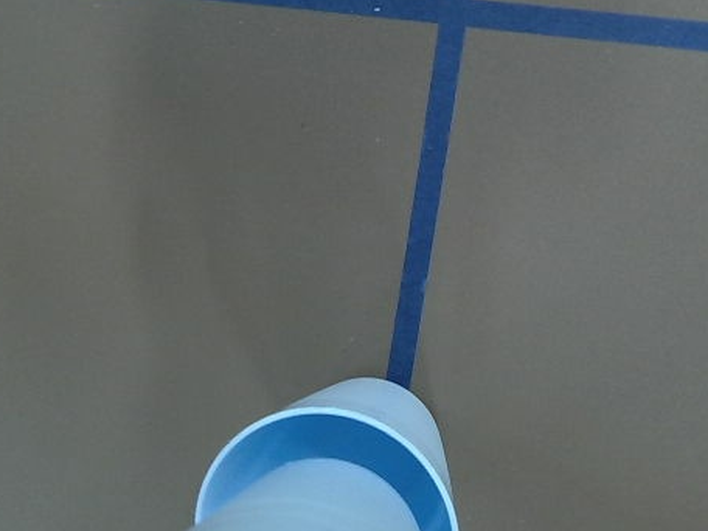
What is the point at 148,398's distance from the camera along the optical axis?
0.296m

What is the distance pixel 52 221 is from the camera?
298 millimetres

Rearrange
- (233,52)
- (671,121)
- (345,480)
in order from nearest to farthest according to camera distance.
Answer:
(345,480)
(671,121)
(233,52)

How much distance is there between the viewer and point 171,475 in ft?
0.975

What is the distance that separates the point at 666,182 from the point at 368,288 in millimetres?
116

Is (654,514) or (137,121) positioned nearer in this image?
(654,514)

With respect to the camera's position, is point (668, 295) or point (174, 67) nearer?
point (668, 295)

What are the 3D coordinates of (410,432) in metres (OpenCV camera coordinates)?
(0.018, 0.052, 0.224)

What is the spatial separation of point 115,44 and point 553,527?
0.255 meters

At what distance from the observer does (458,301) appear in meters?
0.273

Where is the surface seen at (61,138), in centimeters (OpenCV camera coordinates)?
(-11.8, -5.1, 29.4)

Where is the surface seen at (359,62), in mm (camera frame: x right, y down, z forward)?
(2, -76, 273)

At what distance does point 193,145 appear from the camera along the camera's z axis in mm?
286

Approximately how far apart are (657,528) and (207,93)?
0.240 metres

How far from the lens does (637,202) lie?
0.260 metres

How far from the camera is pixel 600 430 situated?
10.54 inches

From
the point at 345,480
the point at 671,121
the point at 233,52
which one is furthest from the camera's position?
the point at 233,52

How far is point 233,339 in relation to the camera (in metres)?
0.288

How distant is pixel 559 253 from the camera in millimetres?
266

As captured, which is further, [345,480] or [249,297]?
[249,297]

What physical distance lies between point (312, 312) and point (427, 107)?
0.090m

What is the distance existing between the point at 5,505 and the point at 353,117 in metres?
0.222

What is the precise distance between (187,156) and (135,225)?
35 mm
